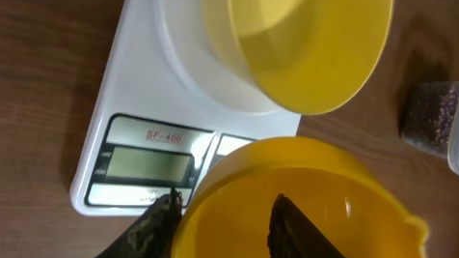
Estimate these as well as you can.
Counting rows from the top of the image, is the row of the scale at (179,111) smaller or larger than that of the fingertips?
Smaller.
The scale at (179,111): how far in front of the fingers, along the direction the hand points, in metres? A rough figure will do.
0.10 metres.
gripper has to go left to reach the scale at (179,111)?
yes
